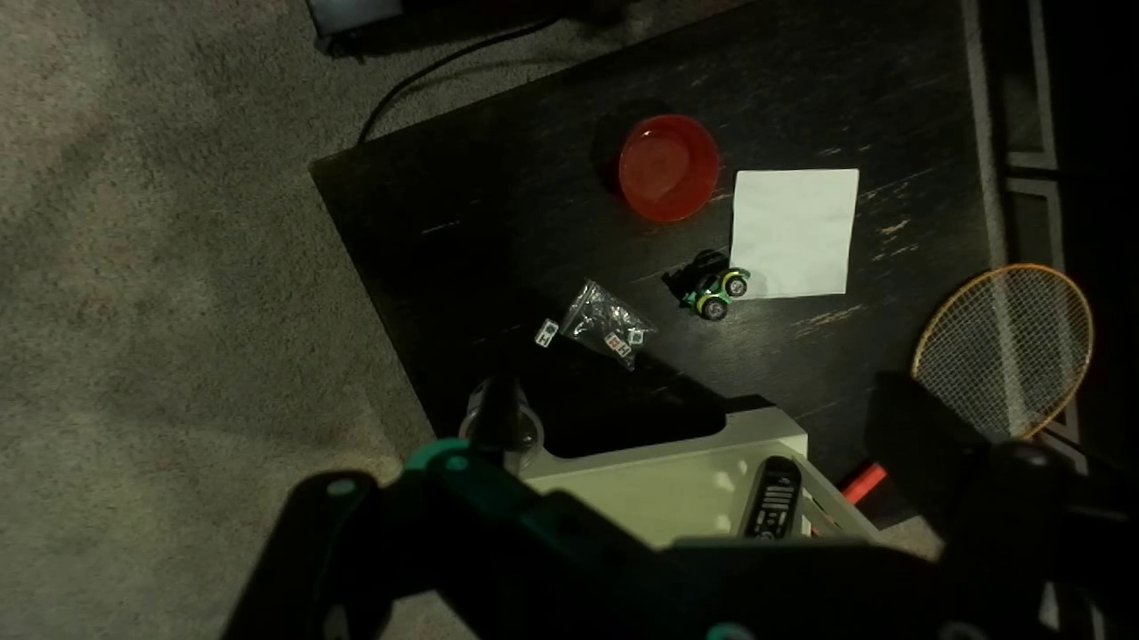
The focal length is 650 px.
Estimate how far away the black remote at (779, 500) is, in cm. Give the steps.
True span ≈ 5.8 cm
Opposite edges: (753, 494), (796, 504)
Apparent span = √((796 − 753)² + (504 − 494)²) = 44 px
Depth = focal length × true span ÷ apparent span = 650 × 5.8 ÷ 44 = 85.7 cm
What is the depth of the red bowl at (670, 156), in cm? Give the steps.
True span ≈ 12.4 cm
Opposite edges: (668, 115), (668, 221)
Apparent span = 221 − 115 = 106 px
Depth = focal length × true span ÷ apparent span = 650 × 12.4 ÷ 106 = 76.0 cm
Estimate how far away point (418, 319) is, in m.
0.819
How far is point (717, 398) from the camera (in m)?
0.919
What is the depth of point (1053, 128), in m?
1.184
